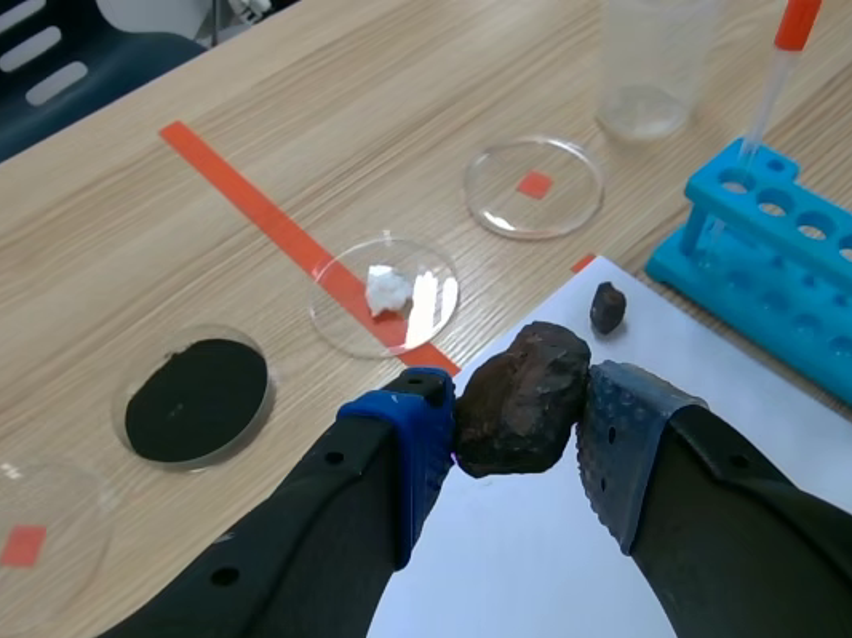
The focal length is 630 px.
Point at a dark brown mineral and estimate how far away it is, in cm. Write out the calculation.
Location: (609, 303)
Opposite edges: (600, 333), (615, 287)
Span in the image = √((615 - 600)² + (333 - 287)²) = 48 px
Physical span ≈ 2.6 cm
Depth = focal length × physical span / span in the image = 630 × 2.6 / 48 = 34.1 cm
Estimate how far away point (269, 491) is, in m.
0.318
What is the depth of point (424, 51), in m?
0.494
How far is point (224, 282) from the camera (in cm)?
38.8
